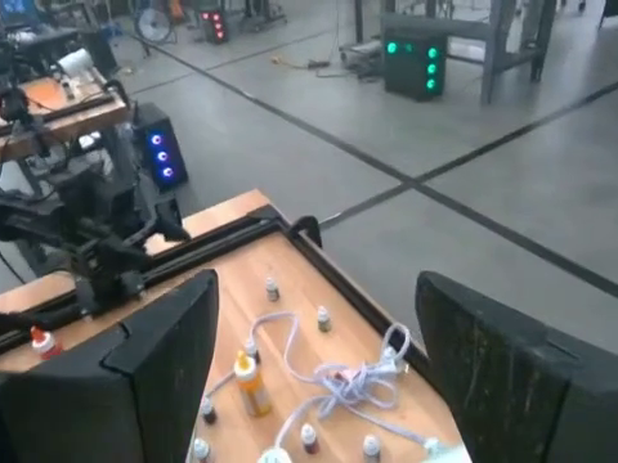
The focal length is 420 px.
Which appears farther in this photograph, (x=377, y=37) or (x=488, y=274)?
(x=377, y=37)

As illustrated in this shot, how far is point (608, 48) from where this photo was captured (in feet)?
12.994

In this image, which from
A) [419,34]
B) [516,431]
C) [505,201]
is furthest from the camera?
[419,34]

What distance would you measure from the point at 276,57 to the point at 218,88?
3.418ft

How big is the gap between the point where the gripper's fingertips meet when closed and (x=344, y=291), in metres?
0.637

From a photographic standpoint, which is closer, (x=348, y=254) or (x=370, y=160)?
(x=348, y=254)

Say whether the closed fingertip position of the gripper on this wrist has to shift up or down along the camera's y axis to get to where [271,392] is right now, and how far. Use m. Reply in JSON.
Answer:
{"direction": "down", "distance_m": 0.214}

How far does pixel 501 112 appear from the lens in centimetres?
322.3

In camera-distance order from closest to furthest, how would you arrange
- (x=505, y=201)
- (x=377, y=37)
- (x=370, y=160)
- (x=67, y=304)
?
1. (x=67, y=304)
2. (x=505, y=201)
3. (x=370, y=160)
4. (x=377, y=37)

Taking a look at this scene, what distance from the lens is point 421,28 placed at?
3451mm

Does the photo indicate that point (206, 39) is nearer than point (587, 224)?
No

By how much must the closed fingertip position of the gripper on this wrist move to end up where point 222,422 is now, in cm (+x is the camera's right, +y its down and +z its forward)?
(-12.3, 24.7, 46.3)

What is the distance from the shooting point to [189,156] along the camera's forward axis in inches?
130.25

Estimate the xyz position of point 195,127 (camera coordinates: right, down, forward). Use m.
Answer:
(-1.038, -0.941, 3.742)

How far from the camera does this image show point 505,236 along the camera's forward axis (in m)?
2.141

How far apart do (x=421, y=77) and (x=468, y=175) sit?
132.0 centimetres

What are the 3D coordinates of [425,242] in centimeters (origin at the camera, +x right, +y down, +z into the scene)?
(58.0, 5.5, 215.8)

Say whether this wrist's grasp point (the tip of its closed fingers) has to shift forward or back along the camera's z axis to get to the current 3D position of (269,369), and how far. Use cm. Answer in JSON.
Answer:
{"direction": "forward", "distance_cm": 52.4}

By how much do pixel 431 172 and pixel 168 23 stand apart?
4763mm

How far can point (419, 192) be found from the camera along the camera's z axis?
252.6 cm

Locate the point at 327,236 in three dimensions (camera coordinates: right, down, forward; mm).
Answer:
(96, 25, 2299)

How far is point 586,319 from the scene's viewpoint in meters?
1.697

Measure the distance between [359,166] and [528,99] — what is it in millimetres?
1545

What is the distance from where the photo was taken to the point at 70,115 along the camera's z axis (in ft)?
5.036

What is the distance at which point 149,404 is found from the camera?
62 mm

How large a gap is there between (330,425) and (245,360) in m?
0.144

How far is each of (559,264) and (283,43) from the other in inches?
180.78
